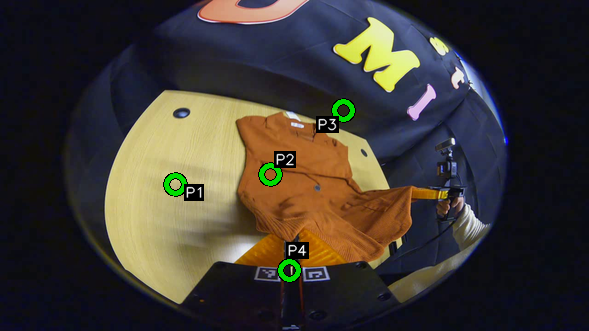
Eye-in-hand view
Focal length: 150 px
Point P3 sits 53.2 centimetres from the camera.
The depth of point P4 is 7.0 centimetres.
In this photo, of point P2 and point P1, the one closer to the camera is point P1.
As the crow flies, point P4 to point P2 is 30.4 centimetres.
